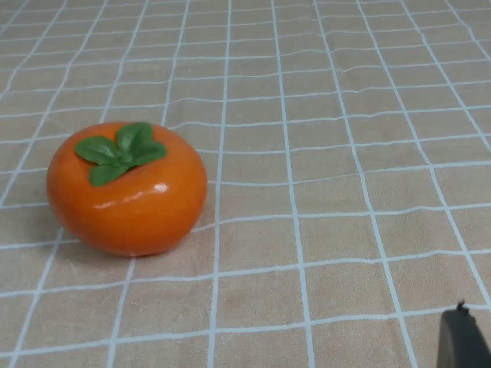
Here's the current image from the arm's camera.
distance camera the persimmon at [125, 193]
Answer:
27.9 centimetres.
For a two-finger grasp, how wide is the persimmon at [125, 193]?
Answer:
My estimate is 8.6 centimetres.
